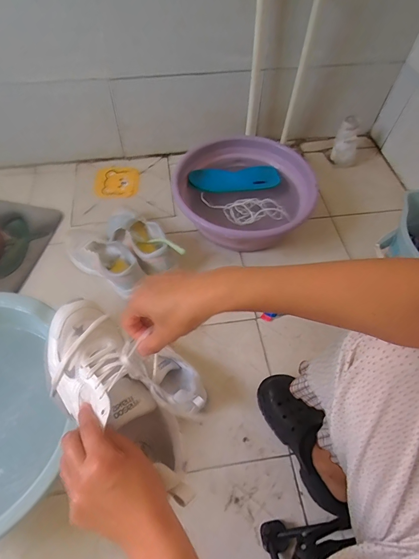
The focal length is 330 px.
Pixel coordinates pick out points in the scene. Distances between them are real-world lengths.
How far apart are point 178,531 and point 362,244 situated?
0.834m

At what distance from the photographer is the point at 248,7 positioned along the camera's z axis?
0.849 m

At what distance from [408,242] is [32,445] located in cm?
76.3

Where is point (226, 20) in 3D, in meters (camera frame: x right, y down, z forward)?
(0.045, -0.693, 0.890)

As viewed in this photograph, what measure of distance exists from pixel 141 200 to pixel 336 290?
840mm

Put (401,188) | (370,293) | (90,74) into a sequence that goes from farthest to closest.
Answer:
(401,188) > (90,74) > (370,293)

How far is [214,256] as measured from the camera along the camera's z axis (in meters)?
0.955

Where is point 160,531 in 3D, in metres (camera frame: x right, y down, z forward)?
(-0.043, 0.219, 0.290)

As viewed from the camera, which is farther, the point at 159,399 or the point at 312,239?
the point at 312,239

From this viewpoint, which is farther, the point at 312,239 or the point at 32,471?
the point at 312,239

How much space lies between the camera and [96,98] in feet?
3.130

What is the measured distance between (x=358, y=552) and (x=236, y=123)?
1.100 metres

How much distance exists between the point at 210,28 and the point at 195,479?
111.0 centimetres

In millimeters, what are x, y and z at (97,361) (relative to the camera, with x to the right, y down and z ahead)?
(-130, 95, 385)

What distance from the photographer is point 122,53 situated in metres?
0.876

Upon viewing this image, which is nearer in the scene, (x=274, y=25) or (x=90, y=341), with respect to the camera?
(x=90, y=341)

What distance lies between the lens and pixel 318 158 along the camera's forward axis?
1172mm

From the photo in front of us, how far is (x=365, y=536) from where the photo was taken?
404 millimetres

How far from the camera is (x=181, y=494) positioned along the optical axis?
1.125 ft

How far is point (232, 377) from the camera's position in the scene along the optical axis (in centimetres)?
74.5

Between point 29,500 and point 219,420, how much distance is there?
0.345m

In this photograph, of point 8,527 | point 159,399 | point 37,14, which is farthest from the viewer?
point 37,14

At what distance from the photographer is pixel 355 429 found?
1.158 feet
